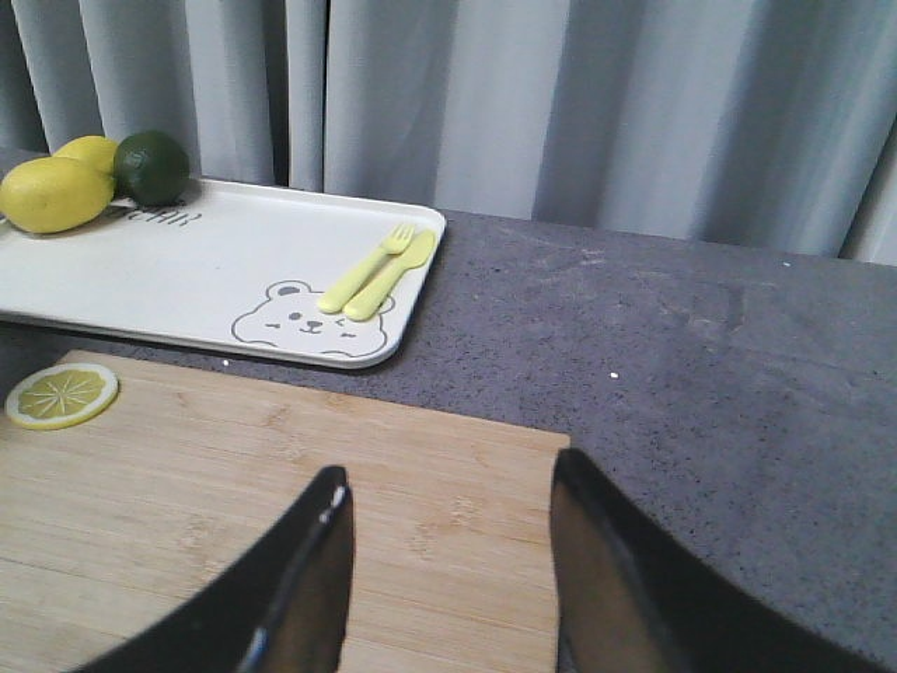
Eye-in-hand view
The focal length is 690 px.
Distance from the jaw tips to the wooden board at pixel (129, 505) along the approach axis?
It's 19.4 cm.

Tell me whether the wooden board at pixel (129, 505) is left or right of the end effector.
Left, no doubt.

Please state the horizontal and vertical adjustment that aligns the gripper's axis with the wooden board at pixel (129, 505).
Move the gripper 16.2 cm left and 13.8 cm down.

